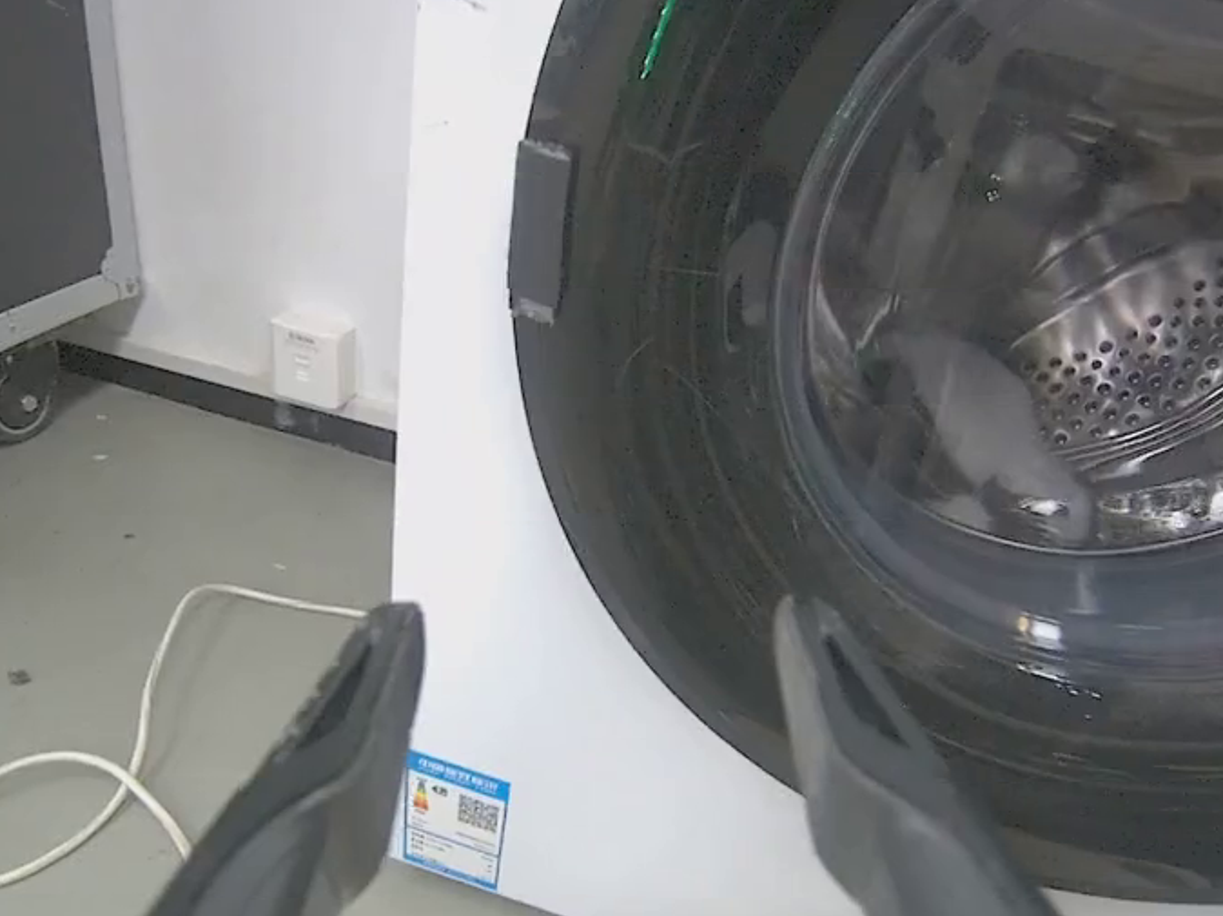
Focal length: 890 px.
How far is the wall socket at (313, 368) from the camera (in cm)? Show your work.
True size ≈ 11.0 cm
Endpoints: (313, 316), (313, 407)
Size in the image = 407 - 316 = 91 px
Depth = focal length · true size / size in the image = 890 · 11.0 / 91 = 107.6 cm
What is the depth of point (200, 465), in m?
1.060
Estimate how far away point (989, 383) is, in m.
0.372
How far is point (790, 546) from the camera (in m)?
0.385
